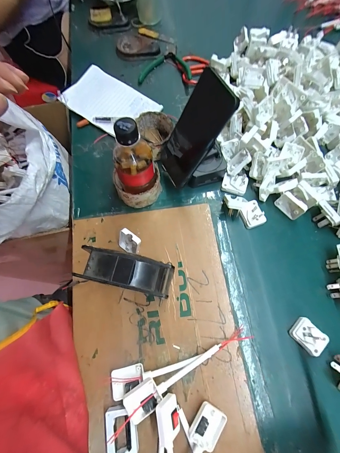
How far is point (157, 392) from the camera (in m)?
0.290
